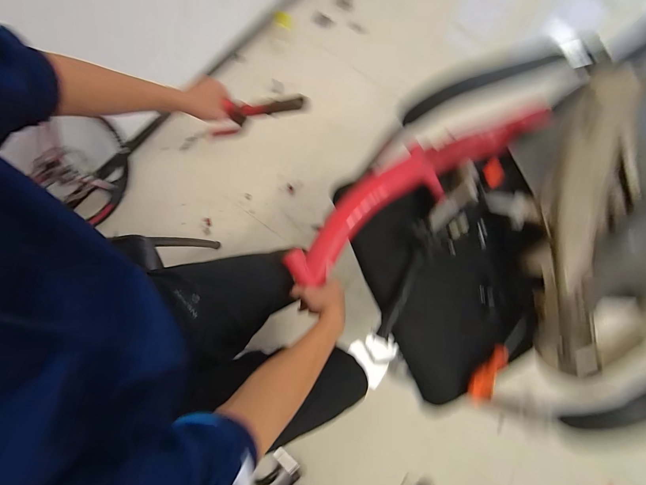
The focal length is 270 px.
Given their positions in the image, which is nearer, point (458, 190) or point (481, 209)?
point (458, 190)

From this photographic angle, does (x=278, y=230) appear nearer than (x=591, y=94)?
No

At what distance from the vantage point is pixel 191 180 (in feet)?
3.325

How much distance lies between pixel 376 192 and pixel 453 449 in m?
0.949

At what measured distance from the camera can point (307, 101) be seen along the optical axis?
50.5 cm

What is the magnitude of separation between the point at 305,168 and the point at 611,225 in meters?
0.845

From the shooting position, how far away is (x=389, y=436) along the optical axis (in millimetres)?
954

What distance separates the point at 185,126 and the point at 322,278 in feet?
2.835

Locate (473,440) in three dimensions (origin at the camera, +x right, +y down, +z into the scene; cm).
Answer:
(51.7, 68.1, 94.3)

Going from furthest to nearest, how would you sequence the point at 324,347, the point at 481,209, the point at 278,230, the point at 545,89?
the point at 278,230 → the point at 481,209 → the point at 545,89 → the point at 324,347

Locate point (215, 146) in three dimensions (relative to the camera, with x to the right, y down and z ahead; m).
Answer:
(-0.410, -0.363, 1.044)

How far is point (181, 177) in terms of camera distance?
39.65 inches

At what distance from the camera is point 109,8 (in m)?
0.698

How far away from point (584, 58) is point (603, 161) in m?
0.199

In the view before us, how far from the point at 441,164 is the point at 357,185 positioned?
0.585 ft

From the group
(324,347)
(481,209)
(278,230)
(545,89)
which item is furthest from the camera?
(278,230)

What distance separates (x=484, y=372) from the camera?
0.510m

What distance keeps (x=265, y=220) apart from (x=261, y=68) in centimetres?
63.9

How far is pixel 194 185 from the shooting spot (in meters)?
1.011

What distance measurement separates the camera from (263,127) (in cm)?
104.5

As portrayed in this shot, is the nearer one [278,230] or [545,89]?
[545,89]

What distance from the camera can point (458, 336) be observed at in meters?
0.558

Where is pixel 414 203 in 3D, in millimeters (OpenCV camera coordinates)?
(180, -75, 537)
